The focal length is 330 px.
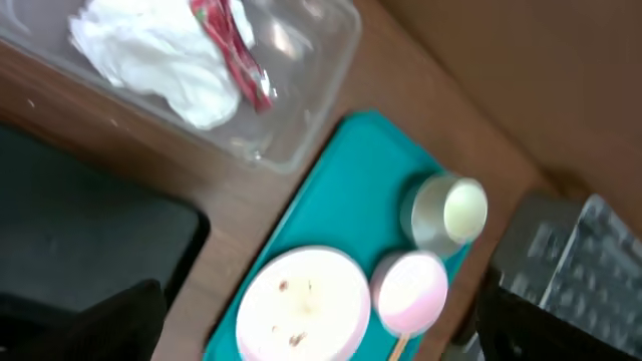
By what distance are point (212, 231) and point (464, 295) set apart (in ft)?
1.446

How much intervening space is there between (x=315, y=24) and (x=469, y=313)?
533mm

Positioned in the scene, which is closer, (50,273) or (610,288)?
(50,273)

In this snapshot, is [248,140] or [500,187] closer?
[248,140]

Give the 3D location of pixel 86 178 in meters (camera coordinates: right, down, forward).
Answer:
(-0.246, -0.003, 0.337)

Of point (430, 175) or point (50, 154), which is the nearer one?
point (50, 154)

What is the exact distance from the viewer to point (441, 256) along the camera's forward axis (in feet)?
1.556

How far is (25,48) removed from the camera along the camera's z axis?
0.309 m

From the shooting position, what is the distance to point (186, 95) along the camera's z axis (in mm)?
328

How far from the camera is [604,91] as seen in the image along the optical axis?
37.8cm

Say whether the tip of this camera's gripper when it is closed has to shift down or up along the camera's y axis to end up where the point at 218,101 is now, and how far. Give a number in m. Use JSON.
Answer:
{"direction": "up", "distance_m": 0.120}

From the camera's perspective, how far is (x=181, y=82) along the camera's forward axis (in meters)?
0.323

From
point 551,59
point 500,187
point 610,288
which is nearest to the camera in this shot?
point 551,59

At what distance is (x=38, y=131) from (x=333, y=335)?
0.427 m

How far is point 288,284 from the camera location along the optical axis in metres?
0.432

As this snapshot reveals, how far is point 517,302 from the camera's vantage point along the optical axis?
0.258 ft

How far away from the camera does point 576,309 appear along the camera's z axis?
61.2 centimetres

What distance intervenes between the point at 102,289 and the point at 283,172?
0.239 meters

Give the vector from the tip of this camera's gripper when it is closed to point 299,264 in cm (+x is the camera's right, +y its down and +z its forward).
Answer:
(-2.9, 7.6, 33.7)

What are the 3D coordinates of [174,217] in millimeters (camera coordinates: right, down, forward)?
(-171, 41, 374)

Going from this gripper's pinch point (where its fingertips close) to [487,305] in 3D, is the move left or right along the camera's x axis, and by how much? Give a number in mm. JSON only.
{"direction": "right", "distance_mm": 47}

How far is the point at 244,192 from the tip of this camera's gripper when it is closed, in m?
0.324

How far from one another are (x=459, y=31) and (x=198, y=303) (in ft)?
1.565

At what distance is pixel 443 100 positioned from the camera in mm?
509

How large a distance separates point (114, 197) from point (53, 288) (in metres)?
0.110

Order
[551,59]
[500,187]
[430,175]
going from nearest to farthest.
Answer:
[551,59] → [430,175] → [500,187]

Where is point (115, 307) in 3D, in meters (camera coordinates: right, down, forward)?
(-0.047, 0.029, 0.073)
